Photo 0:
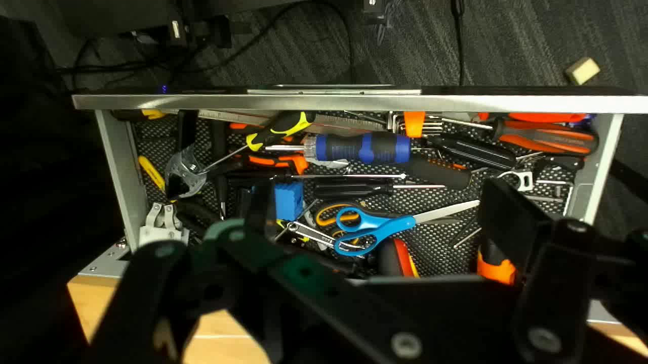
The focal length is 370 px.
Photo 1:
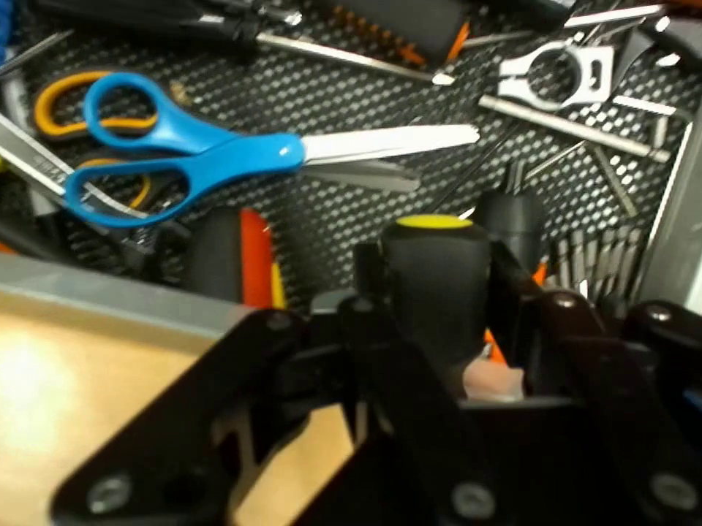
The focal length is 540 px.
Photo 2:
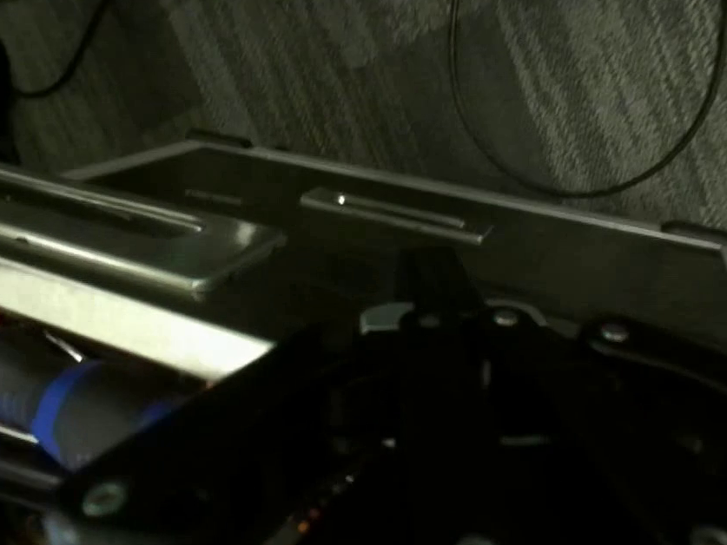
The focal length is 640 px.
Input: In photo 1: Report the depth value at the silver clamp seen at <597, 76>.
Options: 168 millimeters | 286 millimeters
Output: 286 millimeters
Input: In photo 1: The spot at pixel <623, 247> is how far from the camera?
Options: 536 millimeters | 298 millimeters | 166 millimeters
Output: 298 millimeters
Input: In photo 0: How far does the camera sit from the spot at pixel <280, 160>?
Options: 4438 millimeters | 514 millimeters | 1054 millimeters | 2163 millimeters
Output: 514 millimeters
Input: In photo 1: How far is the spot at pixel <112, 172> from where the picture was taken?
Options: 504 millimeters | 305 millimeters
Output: 305 millimeters
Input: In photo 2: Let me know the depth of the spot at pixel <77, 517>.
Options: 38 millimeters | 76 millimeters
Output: 76 millimeters
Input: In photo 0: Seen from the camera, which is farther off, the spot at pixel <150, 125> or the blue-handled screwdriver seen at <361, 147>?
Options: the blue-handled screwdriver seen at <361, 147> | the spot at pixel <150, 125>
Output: the spot at pixel <150, 125>
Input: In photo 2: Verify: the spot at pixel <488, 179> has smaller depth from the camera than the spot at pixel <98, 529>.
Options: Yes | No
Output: No
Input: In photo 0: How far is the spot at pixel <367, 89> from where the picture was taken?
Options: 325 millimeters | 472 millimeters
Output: 472 millimeters
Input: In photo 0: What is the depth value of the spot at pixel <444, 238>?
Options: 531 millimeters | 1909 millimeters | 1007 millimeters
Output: 531 millimeters
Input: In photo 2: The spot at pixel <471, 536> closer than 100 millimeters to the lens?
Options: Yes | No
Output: Yes
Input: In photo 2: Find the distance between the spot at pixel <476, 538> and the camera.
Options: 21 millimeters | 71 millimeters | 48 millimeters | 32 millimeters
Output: 71 millimeters
